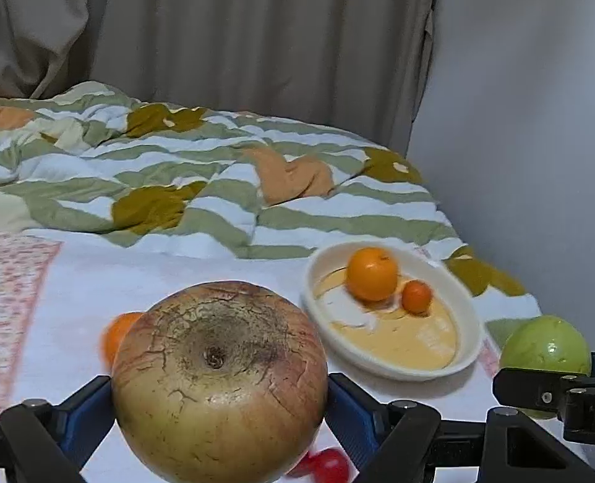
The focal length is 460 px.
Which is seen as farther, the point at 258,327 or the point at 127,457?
the point at 127,457

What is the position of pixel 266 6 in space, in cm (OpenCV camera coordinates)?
(-7.1, -75.3, 134.0)

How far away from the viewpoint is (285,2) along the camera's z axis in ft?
4.478

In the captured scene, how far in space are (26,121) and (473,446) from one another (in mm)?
1219

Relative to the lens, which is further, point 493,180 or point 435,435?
point 493,180

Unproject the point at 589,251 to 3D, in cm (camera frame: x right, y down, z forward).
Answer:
(63.1, 0.6, 84.7)

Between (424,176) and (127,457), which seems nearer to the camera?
(127,457)

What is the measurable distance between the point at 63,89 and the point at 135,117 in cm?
38.4

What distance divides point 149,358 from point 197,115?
4.189 ft

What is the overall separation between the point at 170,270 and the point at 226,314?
352mm

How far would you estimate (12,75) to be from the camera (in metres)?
1.198

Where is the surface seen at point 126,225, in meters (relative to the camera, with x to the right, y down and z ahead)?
(-0.316, -0.032, 0.818)

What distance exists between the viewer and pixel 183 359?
0.406 feet

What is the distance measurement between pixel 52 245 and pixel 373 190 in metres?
0.828

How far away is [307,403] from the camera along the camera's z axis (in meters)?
0.125

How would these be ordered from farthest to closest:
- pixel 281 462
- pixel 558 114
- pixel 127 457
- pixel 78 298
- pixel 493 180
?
pixel 493 180 → pixel 558 114 → pixel 78 298 → pixel 127 457 → pixel 281 462

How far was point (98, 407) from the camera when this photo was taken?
0.379 ft

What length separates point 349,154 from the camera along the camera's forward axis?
1270 mm

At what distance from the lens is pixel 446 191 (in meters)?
1.378

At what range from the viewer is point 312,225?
3.229 feet

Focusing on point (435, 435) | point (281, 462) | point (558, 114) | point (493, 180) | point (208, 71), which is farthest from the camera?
point (208, 71)

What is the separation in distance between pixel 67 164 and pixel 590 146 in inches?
44.63

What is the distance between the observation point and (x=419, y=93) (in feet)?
4.916
